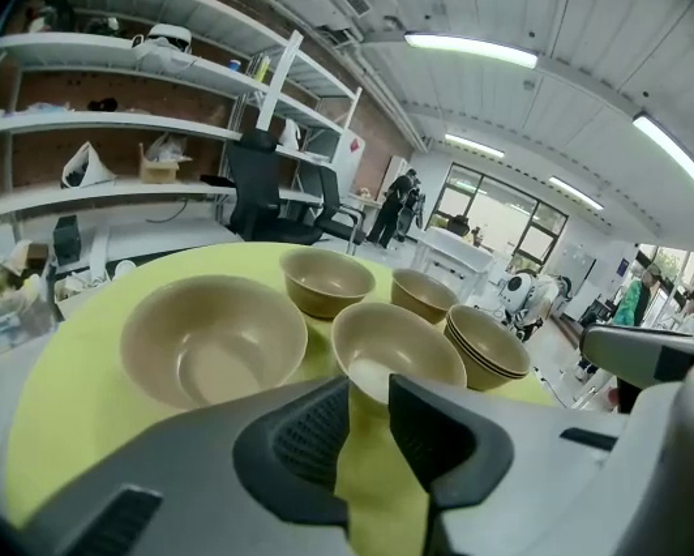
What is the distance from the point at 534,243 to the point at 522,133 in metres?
3.064

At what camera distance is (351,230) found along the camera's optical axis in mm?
1998

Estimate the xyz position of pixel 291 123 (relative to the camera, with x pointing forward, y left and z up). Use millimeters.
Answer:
(1564, 549, 1434)

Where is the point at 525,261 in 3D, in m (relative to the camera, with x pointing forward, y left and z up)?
(4.132, -4.802, 0.459)

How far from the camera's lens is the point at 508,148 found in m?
2.896

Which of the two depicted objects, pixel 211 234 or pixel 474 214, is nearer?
pixel 211 234

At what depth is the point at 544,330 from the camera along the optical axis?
2569mm

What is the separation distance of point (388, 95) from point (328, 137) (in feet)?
5.231

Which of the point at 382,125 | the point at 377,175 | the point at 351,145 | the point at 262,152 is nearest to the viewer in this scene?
the point at 262,152

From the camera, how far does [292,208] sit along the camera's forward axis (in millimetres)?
2720

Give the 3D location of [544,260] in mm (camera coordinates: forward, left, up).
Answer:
(3792, -5245, 490)

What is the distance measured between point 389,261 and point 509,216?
405.0cm

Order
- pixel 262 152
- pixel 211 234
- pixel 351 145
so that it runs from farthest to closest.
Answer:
pixel 351 145 → pixel 211 234 → pixel 262 152

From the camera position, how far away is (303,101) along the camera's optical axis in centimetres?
198.6

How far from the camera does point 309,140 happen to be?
2.298 meters

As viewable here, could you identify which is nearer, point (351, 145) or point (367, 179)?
point (351, 145)

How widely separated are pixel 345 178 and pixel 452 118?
2664mm

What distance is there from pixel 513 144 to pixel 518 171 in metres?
1.934

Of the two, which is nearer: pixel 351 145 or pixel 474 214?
pixel 351 145

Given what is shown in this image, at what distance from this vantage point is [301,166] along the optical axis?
8.078ft

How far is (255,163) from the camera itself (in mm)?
1322

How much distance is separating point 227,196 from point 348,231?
1.396m

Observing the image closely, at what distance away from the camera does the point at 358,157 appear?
2.482 metres
